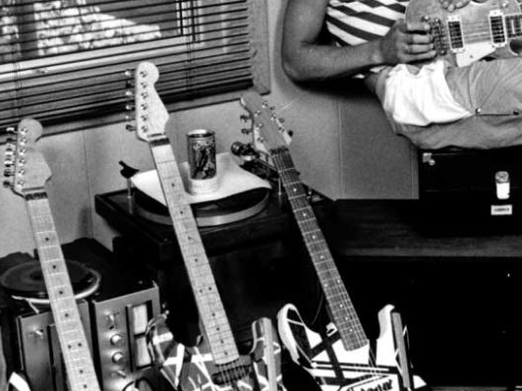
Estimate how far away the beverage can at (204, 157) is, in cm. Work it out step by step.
Opposite edges: (201, 128), (204, 193)
Actual size ≈ 14.0 cm
Apparent size = sqrt((204 - 201)^2 + (193 - 128)^2) = 65 px
Focal length ≈ 1120 px
Distance = focal length * actual size / apparent size = 1120 * 14.0 / 65 = 241.2 cm
